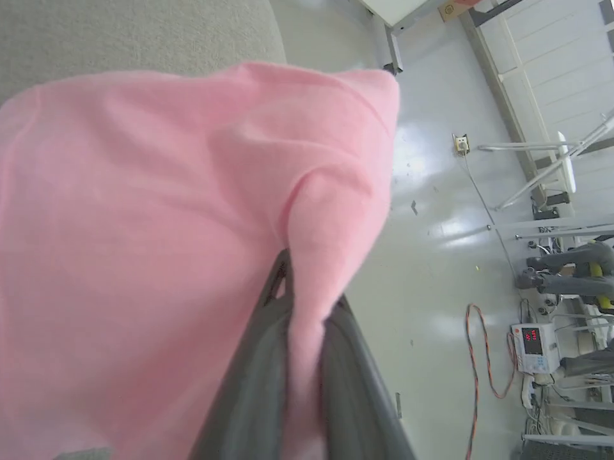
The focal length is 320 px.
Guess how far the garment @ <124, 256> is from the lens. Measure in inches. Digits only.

4.5

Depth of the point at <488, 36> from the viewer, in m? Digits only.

2.568

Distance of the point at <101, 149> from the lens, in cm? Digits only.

12.3

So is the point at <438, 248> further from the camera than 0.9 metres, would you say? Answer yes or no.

Yes

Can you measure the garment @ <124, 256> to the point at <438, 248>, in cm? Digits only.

140.2

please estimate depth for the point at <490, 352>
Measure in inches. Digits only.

61.4

